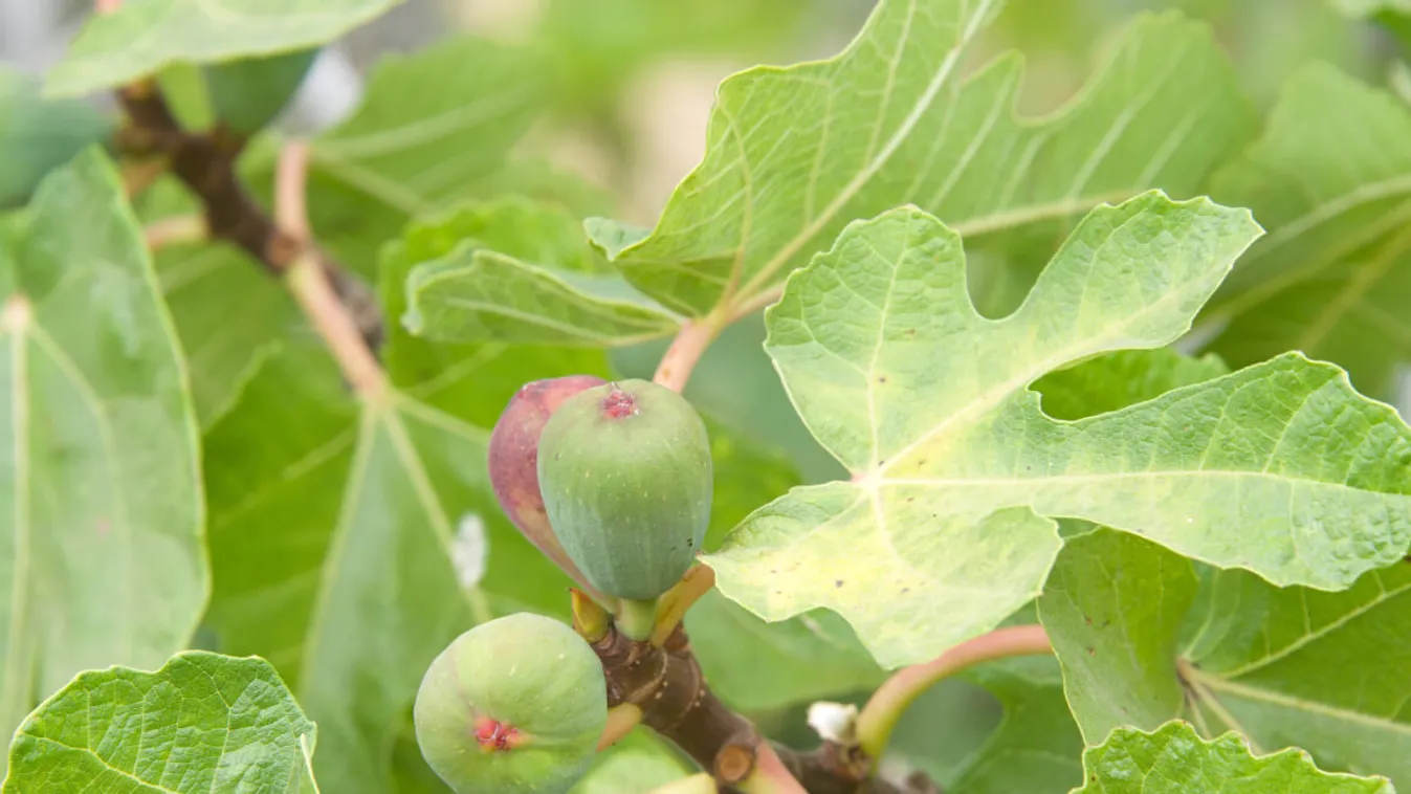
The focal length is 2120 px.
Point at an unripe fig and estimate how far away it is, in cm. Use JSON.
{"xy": [626, 485], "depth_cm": 39.4}
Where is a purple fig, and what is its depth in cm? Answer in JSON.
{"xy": [527, 460], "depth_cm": 42.4}
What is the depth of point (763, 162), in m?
0.449
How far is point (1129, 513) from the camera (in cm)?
40.4
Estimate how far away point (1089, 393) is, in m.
0.477
